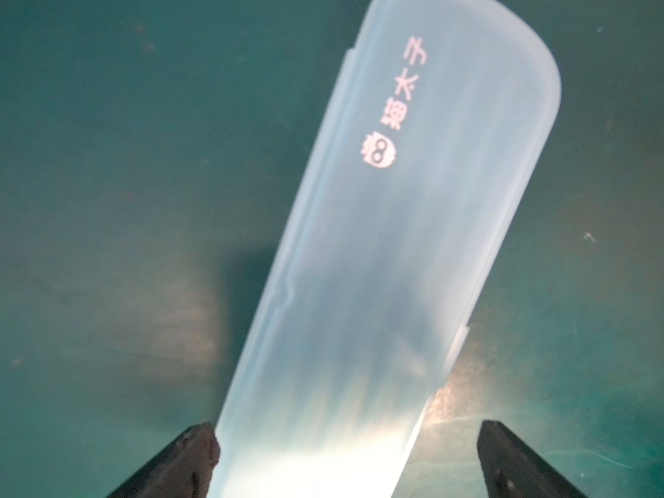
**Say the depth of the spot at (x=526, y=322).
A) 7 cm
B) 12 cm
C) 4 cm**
B) 12 cm

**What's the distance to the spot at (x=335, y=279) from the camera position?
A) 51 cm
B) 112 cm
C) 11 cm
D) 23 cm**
C) 11 cm

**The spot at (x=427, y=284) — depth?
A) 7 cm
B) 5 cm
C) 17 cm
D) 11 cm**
D) 11 cm

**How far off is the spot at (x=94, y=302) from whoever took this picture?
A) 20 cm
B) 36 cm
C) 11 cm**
C) 11 cm

